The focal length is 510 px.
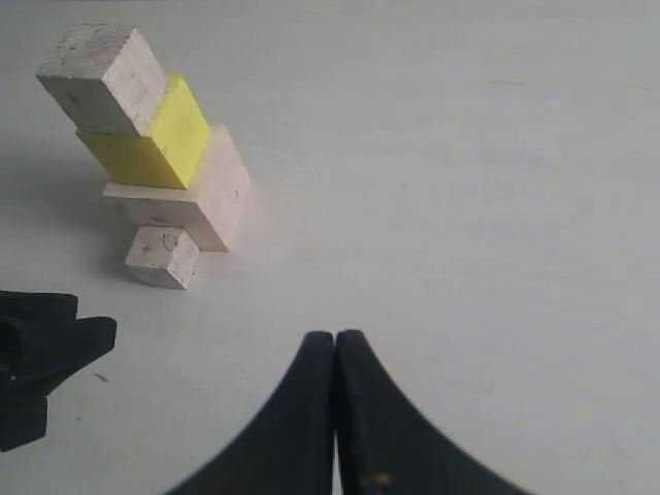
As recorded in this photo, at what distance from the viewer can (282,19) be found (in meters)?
0.61

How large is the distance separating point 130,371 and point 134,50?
9.60 inches

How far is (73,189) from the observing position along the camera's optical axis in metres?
0.53

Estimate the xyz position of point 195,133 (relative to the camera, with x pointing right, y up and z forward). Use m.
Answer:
(-0.102, 0.072, 0.391)

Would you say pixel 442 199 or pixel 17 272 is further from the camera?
pixel 17 272

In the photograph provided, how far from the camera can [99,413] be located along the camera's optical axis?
0.39 metres

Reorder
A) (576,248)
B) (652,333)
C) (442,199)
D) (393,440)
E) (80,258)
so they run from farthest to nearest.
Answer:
(80,258), (442,199), (576,248), (652,333), (393,440)

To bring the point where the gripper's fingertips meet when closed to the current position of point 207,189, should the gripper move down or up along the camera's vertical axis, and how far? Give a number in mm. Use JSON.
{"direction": "up", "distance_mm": 64}

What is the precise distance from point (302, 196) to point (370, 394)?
0.39 metres

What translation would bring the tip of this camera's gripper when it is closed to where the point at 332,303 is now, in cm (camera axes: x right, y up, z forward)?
(0.2, -2.7, 28.4)

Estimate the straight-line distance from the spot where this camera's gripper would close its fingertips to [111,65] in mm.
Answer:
261

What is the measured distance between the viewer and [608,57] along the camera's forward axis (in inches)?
19.34

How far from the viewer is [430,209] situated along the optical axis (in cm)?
43.4

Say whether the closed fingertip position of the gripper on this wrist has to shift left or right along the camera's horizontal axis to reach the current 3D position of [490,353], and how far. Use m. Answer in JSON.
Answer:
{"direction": "right", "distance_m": 0.113}

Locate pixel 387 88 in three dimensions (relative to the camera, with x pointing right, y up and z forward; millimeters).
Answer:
(60, 142, 521)

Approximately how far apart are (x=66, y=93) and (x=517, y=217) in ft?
1.11

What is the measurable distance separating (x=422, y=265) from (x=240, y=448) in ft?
1.14

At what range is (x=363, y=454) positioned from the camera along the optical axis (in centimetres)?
7.0

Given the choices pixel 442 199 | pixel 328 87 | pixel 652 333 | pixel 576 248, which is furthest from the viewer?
pixel 328 87

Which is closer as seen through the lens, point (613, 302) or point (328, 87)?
point (613, 302)

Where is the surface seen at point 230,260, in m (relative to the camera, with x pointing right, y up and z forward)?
(-0.085, -0.029, 0.444)

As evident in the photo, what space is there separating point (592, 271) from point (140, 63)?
0.35 metres

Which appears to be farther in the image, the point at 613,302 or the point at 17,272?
the point at 17,272

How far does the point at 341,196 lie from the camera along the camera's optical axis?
0.46m

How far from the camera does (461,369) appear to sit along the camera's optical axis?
1.181ft

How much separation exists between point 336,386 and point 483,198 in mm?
360

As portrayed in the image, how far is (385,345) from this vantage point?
379mm
